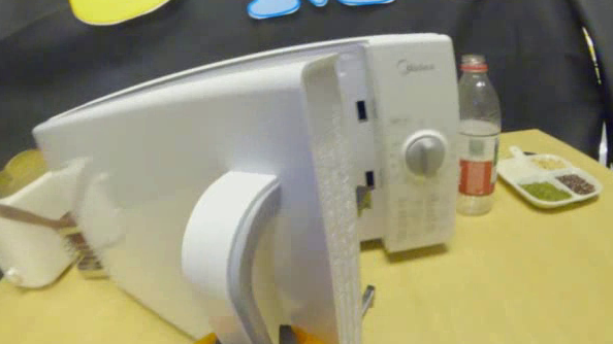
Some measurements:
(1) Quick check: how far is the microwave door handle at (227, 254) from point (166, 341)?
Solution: 0.282 m
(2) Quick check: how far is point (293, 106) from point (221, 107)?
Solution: 0.027 m
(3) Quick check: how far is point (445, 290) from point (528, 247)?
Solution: 0.141 m
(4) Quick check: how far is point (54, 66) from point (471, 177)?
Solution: 0.919 m
